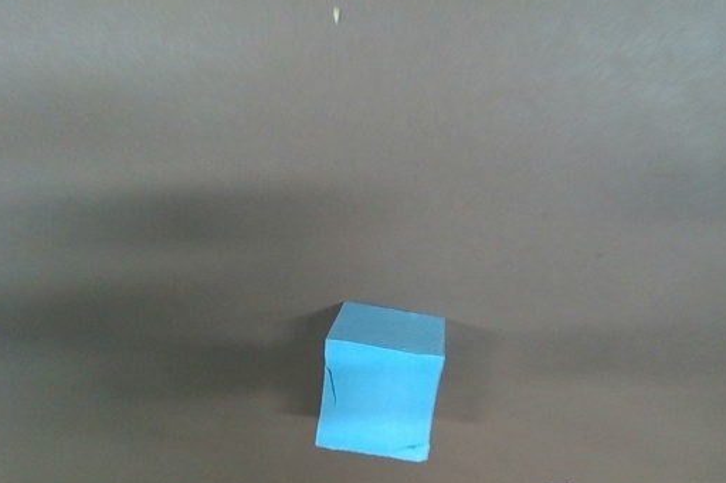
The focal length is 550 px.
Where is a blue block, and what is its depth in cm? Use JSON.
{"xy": [383, 351], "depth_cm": 26.3}
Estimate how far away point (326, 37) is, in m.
0.280
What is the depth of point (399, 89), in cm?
28.7
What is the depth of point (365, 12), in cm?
27.7
